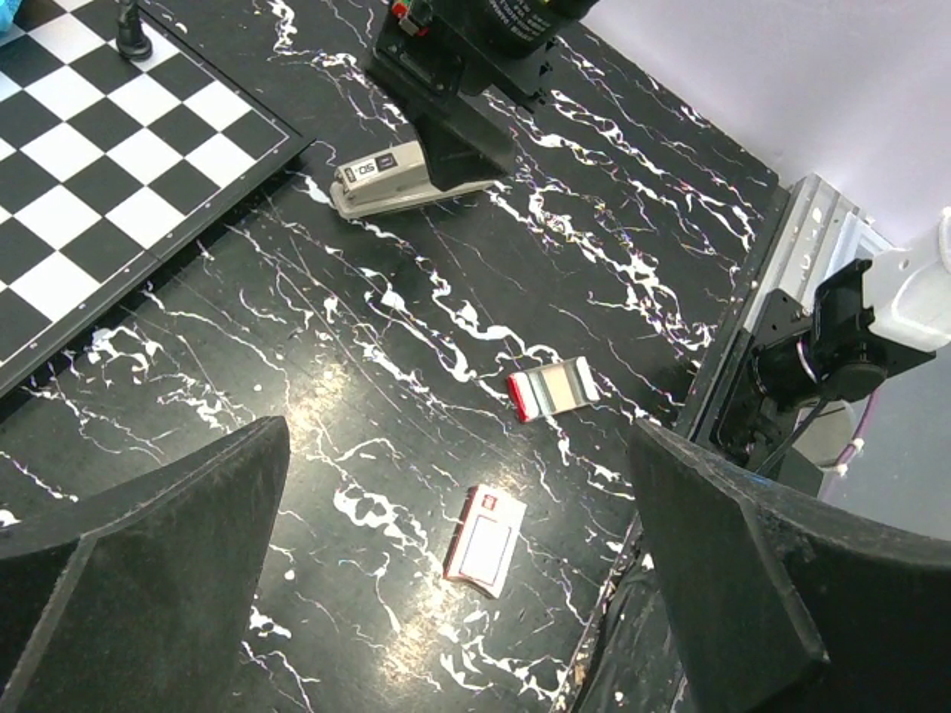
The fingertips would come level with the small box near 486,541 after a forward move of 0.081 m.
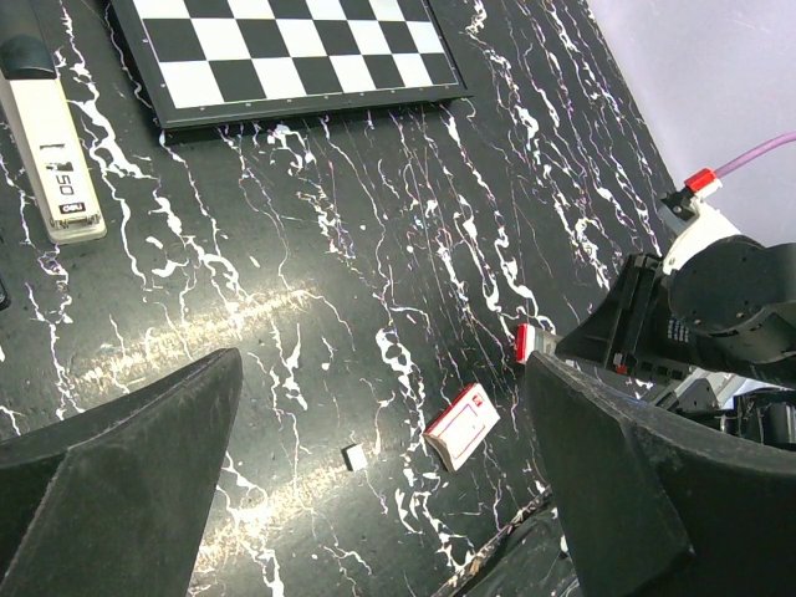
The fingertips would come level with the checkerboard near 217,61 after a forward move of 0.295 m.
